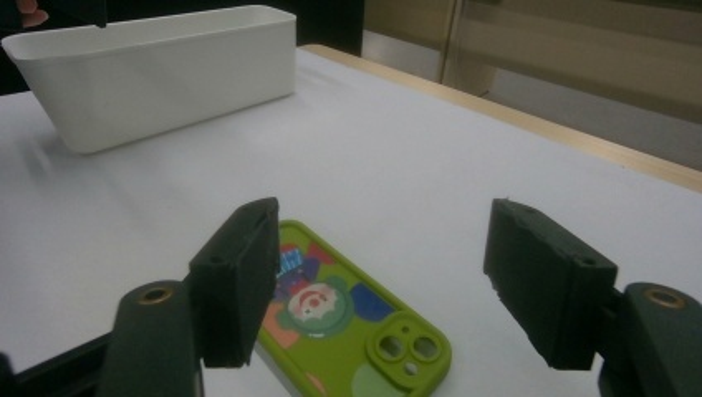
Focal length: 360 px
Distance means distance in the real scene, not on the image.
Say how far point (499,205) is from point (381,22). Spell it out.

two hundred seventeen centimetres

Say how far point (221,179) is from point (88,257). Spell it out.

twelve centimetres

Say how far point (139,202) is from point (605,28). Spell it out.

one hundred sixty-six centimetres

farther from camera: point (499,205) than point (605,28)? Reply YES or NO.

NO

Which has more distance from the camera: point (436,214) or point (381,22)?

point (381,22)

